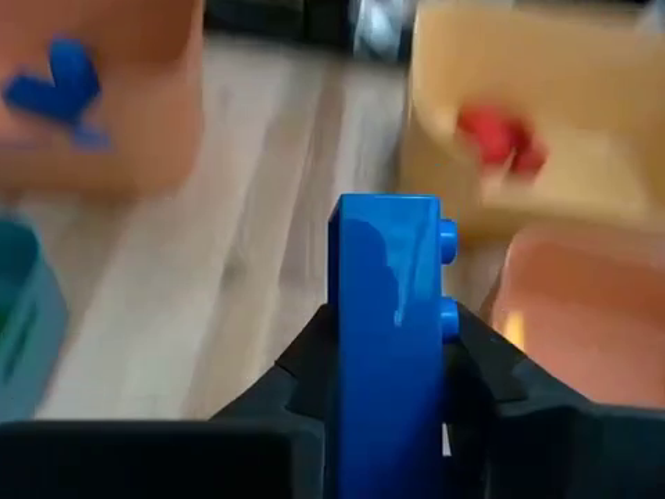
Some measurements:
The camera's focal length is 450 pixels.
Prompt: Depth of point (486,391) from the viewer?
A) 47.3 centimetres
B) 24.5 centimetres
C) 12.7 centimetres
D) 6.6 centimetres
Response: D

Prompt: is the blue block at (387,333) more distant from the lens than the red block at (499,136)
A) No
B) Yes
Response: A

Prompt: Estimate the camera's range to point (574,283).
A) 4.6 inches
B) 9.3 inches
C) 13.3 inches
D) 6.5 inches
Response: C

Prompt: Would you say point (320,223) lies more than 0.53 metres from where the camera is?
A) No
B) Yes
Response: A

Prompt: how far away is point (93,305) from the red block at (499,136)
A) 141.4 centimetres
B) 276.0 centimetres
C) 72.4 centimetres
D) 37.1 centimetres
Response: D

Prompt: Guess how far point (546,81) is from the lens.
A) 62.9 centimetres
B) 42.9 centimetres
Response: B

